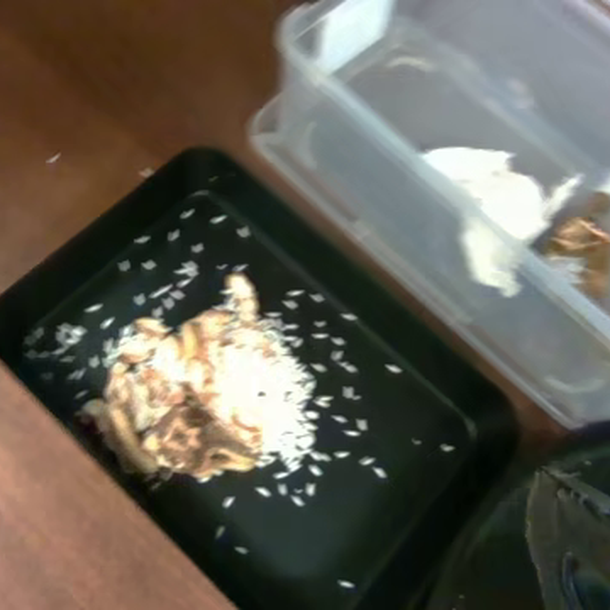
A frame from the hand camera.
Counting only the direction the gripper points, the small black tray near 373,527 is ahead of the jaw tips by 16.4 centimetres.
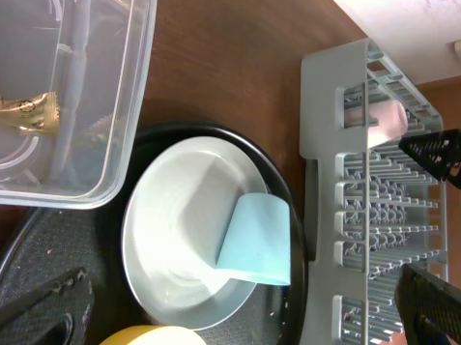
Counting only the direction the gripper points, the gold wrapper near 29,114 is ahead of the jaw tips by 11.5 centimetres.
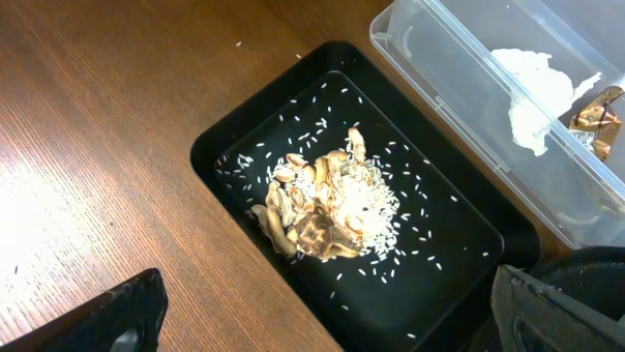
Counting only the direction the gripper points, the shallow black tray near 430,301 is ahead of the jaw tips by 14.9 centimetres.
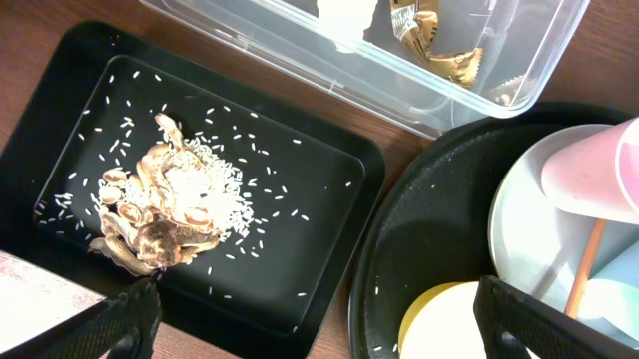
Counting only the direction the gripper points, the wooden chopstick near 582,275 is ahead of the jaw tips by 14.7 centimetres.
